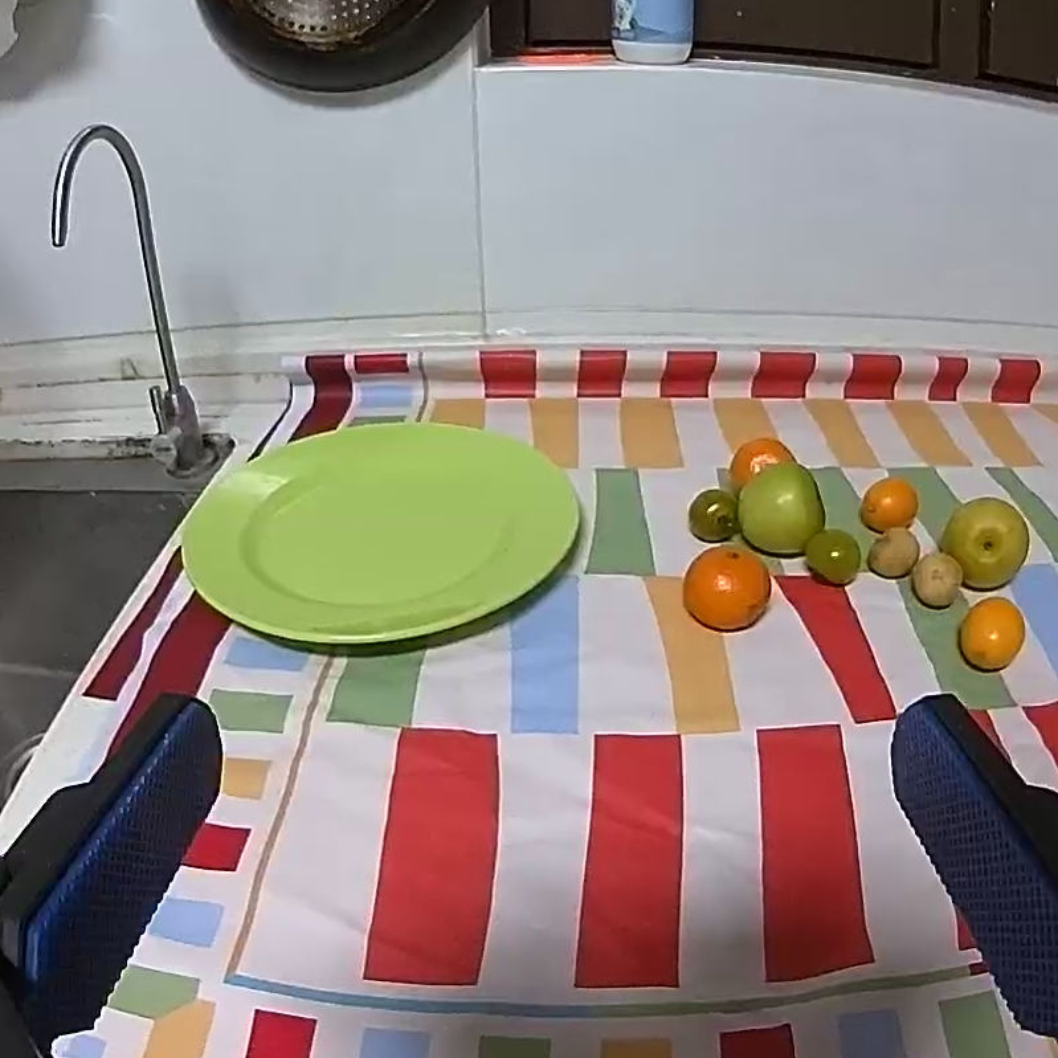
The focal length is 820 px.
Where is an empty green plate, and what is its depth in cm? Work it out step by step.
Position in the image: (382, 546)
Opposite edges: (181, 553), (582, 513)
Span in the image = √((582 - 181)² + (553 - 513)²) = 403 px
Physical span ≈ 22.1 cm
Distance = focal length · physical span / span in the image = 820 · 22.1 / 403 = 45.0 cm
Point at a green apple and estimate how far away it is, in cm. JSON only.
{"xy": [781, 506], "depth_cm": 41.7}
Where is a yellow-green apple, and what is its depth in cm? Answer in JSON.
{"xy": [987, 543], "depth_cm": 38.7}
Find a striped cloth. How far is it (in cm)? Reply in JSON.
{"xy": [633, 815], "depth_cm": 28.9}
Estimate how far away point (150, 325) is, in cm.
61.9
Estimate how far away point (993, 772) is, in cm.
8.4
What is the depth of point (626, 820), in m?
0.287
